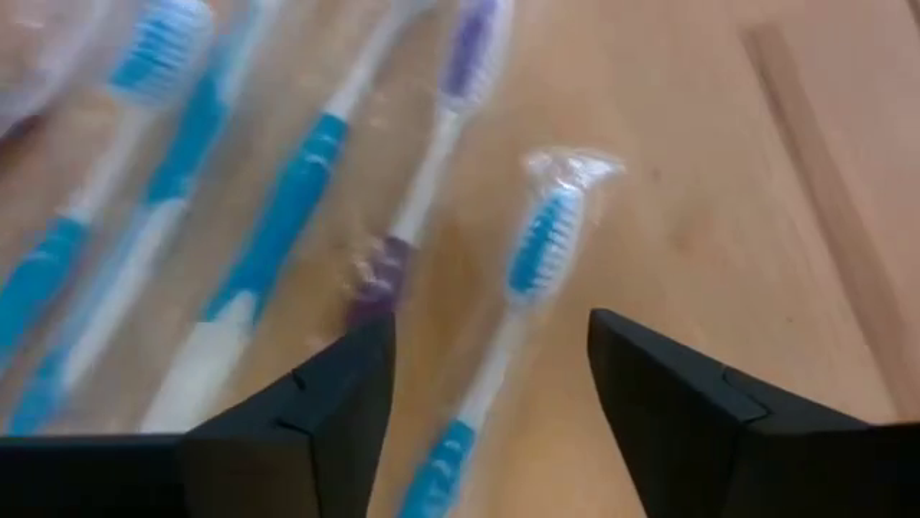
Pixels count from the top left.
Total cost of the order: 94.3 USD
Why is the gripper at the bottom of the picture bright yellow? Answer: It is black, not yellow.
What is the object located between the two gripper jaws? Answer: A blue and white toothbrush.
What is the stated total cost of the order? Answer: The total cost of the order is 94.3 USD.
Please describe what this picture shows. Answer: Several blue, white and purple toothbrushes, apparently in clear plastic wrapping, lie on a brown surface in front of a black gripper.
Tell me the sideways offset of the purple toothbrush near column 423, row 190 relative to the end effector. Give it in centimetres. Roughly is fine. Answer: Approximately 2 centimetres left.
